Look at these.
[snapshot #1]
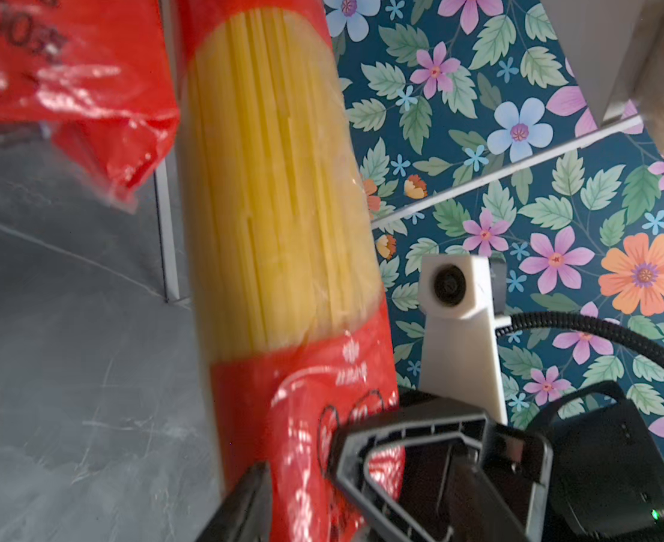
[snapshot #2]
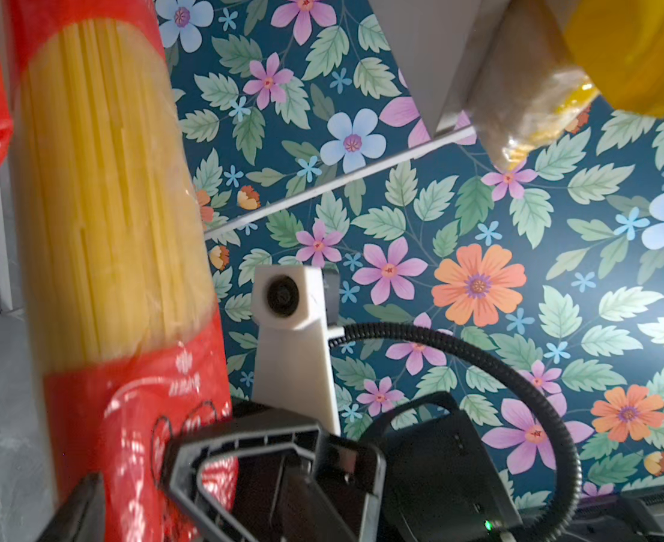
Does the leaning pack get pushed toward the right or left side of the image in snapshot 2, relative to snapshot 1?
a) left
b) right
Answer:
a
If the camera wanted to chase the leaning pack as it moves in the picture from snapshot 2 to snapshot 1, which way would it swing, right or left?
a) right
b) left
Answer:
a
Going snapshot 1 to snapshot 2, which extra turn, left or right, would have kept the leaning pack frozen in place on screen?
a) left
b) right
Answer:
a
